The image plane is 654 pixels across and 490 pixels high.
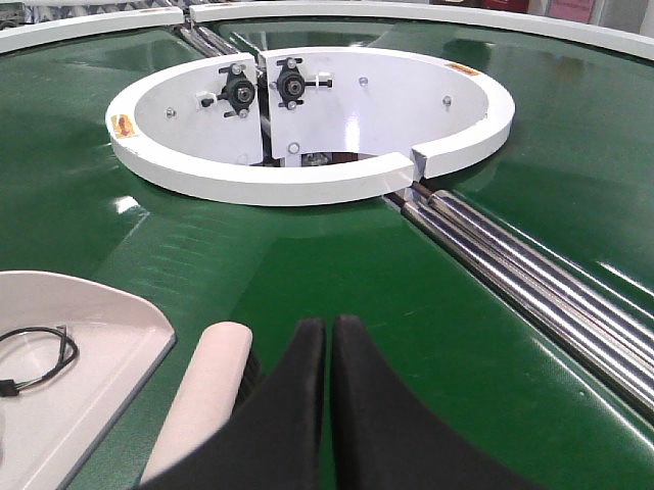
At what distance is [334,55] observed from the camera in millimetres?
1071

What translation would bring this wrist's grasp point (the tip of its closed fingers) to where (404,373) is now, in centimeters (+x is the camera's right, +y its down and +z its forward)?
(6.2, 8.4, 28.0)

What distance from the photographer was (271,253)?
0.530 m

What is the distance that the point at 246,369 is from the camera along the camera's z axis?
0.363m

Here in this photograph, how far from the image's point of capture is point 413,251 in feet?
1.757

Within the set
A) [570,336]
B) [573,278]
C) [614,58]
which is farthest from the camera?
[614,58]

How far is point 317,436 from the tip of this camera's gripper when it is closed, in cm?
1.9

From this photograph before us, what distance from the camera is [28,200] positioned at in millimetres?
623

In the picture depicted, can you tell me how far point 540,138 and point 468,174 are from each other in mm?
184

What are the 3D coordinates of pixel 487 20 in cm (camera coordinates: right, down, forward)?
(45.6, -58.7, 142.9)

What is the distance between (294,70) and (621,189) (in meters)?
0.662

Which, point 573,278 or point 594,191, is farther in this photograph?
point 594,191

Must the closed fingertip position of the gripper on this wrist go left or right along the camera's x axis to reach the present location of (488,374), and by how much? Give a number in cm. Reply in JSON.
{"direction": "right", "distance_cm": 12.8}

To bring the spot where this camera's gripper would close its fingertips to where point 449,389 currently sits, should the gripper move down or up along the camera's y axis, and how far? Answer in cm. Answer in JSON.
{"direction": "down", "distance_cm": 9.2}

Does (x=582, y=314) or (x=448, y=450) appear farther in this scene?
(x=582, y=314)

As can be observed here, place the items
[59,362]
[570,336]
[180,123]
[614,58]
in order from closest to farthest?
[59,362]
[570,336]
[180,123]
[614,58]

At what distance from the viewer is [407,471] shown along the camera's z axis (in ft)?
0.201

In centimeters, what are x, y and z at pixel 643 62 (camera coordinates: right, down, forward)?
(71.0, -37.4, 113.6)

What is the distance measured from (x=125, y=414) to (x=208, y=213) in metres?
0.271

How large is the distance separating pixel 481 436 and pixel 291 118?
34.44 inches

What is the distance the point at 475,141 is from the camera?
67.9cm

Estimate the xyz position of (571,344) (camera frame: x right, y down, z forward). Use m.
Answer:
(0.209, 0.098, 0.433)

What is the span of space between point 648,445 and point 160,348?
0.366 metres

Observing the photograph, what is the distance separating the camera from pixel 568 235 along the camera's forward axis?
569mm

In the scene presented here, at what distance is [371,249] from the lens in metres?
0.538

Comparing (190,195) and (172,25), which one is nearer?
(190,195)

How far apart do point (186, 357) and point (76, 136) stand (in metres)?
0.521
